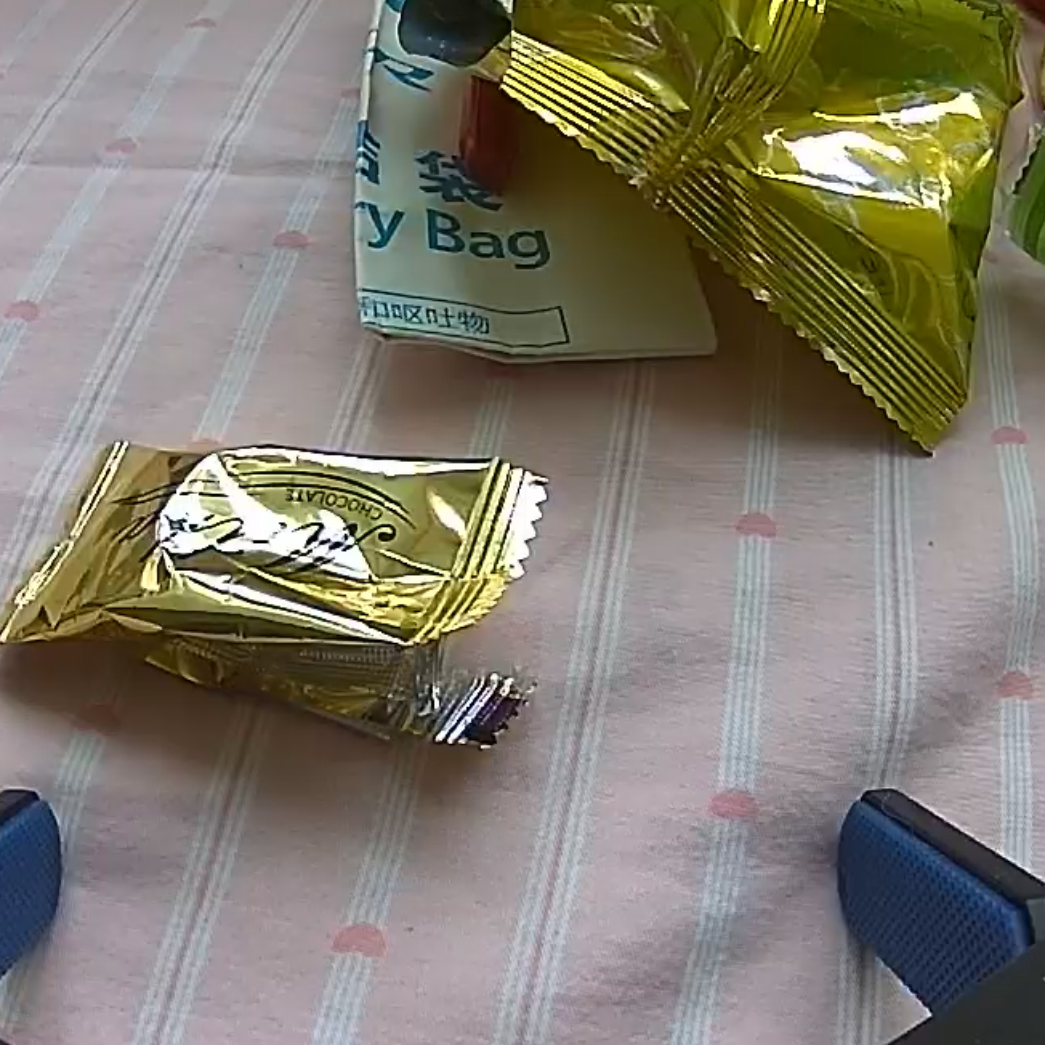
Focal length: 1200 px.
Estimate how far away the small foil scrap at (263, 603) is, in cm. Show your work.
Physical span: about 3.4 cm
Edge pixels: (257, 690), (274, 447)
Apparent span = sqrt((274 - 257)^2 + (690 - 447)^2) = 244 px
Depth = focal length * physical span / apparent span = 1200 * 3.4 / 244 = 16.7 cm
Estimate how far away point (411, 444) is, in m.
0.195
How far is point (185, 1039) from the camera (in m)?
0.139
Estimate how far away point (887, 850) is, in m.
0.129
